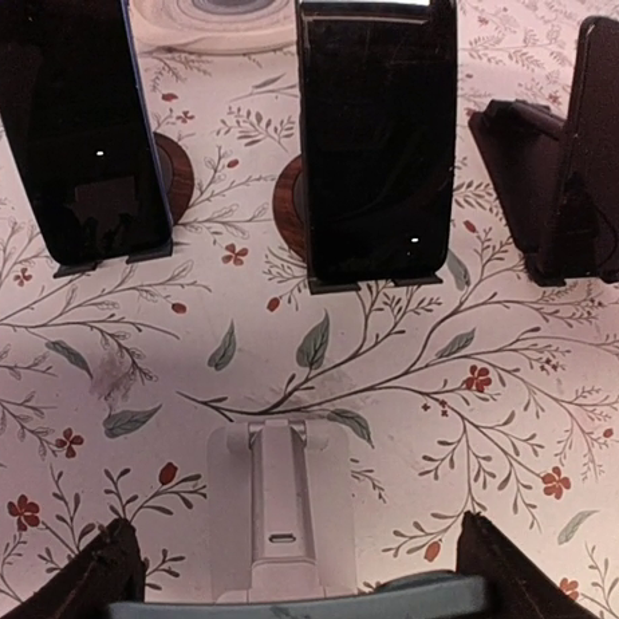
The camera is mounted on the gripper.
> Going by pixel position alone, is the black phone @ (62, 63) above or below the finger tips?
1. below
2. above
2
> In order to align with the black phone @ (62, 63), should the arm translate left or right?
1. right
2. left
2
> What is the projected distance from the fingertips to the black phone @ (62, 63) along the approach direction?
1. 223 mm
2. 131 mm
2
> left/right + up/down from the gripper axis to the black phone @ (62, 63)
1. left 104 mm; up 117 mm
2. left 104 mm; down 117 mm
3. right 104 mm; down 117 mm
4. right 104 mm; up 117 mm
1
